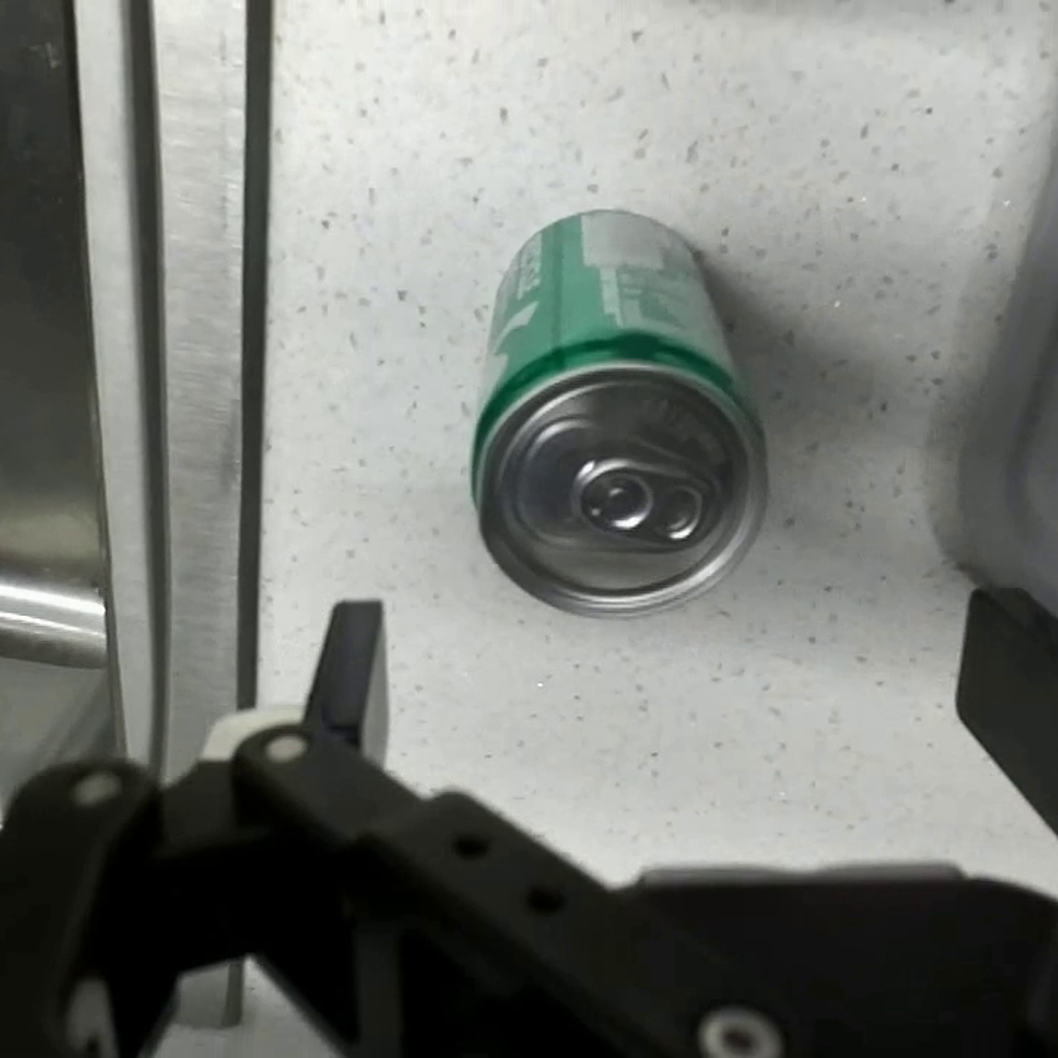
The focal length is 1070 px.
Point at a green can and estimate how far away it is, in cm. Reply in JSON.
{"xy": [616, 460], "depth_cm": 19.5}
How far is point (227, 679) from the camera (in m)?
0.364
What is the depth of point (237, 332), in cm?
29.8
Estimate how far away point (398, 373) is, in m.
0.304
